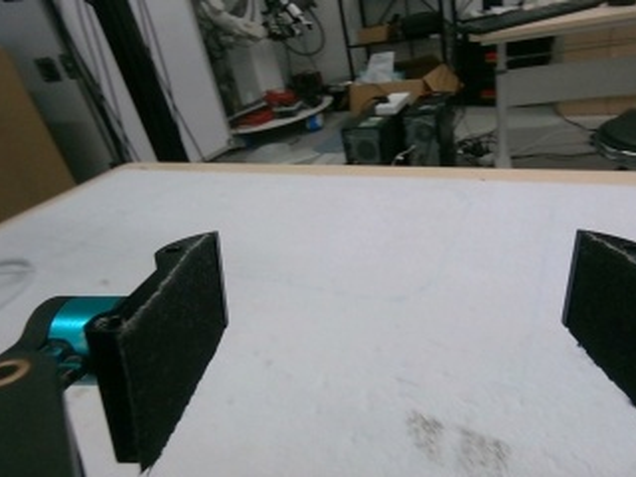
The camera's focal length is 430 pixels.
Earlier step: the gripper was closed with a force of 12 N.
Prompt: Could you tell me how far apart the point at (239,263) and the point at (344,311) really are? (Unit: inches) A rough figure will do.
Response: 5 in.

Prompt: What is the Euclidean distance between the point at (209,159) and the spot seen at (406,269)? (Unit: inches) A rough figure will do.
Response: 99 in.

Prompt: Camera-to-point at (344,311) range? (Unit: inches) A rough figure will do.
Response: 12 in.

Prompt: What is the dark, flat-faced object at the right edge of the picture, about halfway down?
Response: It is one of the gripper's fingers.

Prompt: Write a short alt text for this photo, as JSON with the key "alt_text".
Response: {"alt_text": "An open robot gripper with two black fingers over a white tabletop, with a cluttered workspace in the background."}

Prompt: Give the 3D distance separating the point at (231,185) and the point at (555,237). (Unit: inches) A rough figure will do.
Response: 16 in.

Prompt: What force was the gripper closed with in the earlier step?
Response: The gripper was closed with a force of 12 N.

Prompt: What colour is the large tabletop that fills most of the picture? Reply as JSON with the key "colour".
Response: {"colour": "white"}

